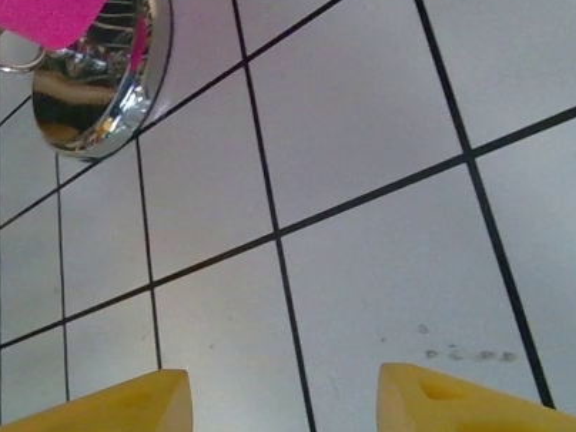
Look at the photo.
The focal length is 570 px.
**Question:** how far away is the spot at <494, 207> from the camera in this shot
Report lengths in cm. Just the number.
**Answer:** 21.1

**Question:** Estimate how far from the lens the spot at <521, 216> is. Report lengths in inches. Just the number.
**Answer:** 8.0

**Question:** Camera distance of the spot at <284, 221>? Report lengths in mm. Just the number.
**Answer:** 274

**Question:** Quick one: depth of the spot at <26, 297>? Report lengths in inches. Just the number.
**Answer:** 16.9

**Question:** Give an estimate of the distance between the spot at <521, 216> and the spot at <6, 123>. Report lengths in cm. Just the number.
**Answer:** 45.6

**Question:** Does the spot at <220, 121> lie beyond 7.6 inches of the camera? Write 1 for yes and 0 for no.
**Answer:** 1

